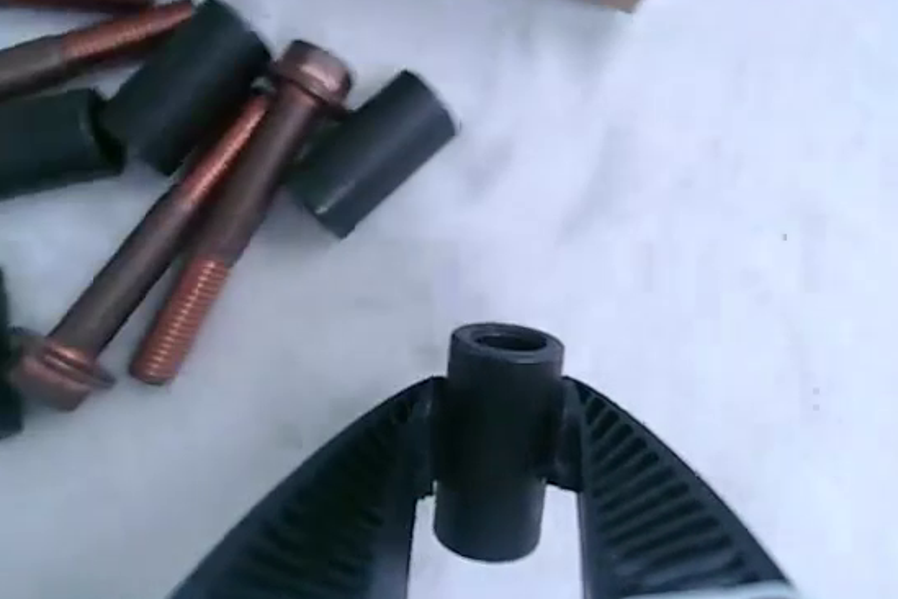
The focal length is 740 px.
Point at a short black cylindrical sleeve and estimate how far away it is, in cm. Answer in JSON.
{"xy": [499, 442], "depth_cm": 11.7}
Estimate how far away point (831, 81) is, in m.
0.178
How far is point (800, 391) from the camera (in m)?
0.165
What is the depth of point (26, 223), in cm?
16.0
